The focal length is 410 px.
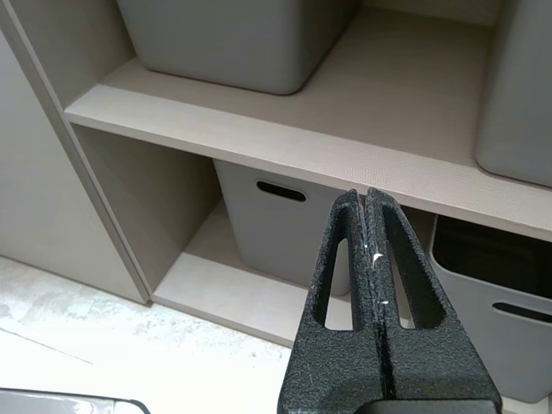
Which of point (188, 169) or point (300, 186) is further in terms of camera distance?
point (188, 169)

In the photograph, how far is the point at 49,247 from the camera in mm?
813

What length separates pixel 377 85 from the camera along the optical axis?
1.797 ft

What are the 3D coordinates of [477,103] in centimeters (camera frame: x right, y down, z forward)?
(25.7, -13.4, 50.8)

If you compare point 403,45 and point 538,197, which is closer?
point 538,197

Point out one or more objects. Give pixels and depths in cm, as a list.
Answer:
- shelves (327, 144): 46.6 cm

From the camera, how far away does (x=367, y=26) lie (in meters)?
0.67

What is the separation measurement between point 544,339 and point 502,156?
267 mm

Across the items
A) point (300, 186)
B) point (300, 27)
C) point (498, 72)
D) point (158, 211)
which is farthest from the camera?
point (158, 211)

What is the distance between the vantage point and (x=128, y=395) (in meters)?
0.74

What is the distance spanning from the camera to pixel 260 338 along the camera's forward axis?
78.7 cm

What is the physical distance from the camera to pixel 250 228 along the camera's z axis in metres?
0.74

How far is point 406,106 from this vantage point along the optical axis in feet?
1.68

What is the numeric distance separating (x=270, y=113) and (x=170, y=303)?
0.48 meters

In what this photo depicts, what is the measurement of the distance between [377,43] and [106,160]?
0.43m

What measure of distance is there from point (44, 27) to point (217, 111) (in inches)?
7.77

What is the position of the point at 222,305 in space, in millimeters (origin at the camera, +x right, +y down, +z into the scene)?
(-100, 186, 803)

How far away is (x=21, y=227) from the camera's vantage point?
31.19 inches
